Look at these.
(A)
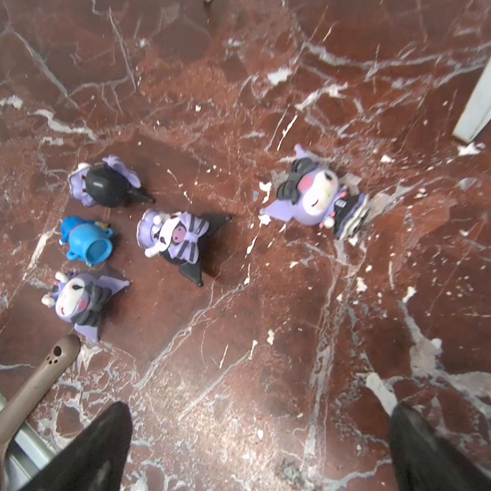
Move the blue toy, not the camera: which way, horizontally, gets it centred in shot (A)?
right
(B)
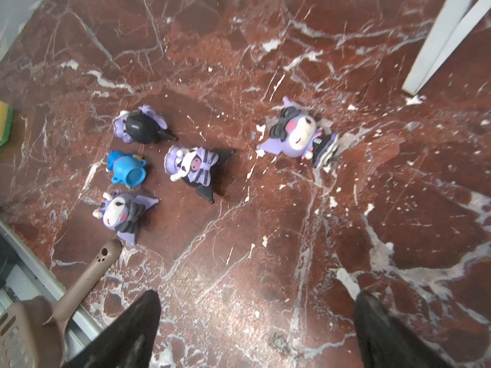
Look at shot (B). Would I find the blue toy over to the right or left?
left
